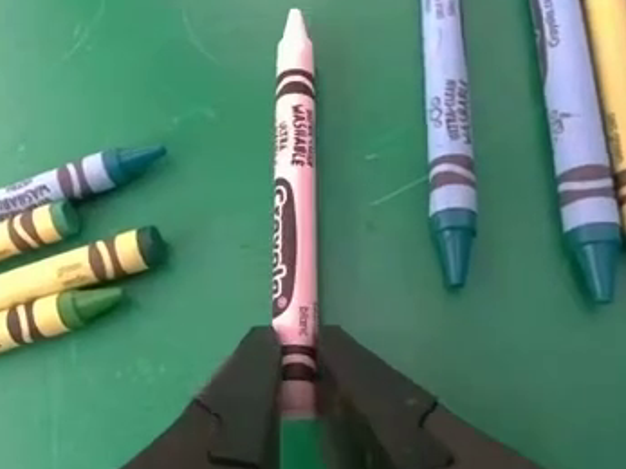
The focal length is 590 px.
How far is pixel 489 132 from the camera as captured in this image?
12.3cm

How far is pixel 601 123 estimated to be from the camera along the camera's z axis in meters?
0.115

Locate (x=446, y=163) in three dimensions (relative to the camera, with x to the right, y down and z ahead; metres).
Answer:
(0.025, -0.013, 0.115)

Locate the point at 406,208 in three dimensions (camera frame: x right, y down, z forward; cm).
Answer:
(1.8, -0.5, 12.0)

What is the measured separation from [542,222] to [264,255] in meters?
0.053

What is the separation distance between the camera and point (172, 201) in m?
0.128

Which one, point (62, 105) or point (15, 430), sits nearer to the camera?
point (15, 430)

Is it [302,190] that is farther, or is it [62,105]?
[62,105]

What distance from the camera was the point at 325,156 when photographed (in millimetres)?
127

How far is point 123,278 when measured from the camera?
0.122 m

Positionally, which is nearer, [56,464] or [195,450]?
[195,450]

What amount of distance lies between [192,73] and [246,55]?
0.045 ft

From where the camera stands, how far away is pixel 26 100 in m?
0.145

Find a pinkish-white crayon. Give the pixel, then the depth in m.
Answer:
(291,211), 0.115 m

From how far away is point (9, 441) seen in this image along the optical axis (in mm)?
112

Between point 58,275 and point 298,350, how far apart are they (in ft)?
0.178

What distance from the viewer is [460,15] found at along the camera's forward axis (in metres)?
0.130

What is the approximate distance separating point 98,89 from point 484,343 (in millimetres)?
108
